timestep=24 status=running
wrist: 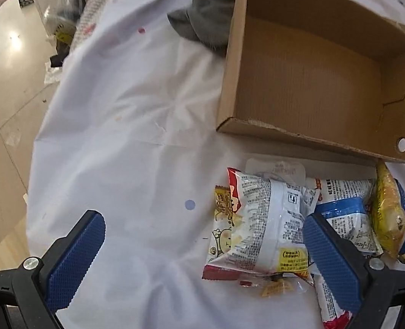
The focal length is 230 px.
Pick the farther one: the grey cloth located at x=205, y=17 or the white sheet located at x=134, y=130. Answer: The grey cloth
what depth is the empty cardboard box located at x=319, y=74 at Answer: 11.2 inches
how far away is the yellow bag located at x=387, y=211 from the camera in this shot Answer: 7.0 inches
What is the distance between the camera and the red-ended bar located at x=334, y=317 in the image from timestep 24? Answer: 7.2 inches
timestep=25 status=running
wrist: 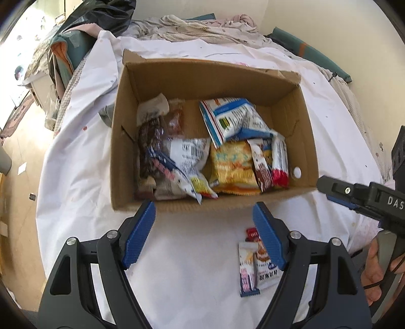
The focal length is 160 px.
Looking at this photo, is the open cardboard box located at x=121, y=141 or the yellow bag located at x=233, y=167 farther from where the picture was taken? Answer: The yellow bag
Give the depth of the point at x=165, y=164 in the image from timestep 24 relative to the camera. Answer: 9.5 inches
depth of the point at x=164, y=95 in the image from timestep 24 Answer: 10.9 inches
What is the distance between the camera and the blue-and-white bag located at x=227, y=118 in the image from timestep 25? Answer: 8.6 inches
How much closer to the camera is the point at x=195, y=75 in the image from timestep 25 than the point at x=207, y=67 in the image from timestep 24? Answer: 3.8 inches
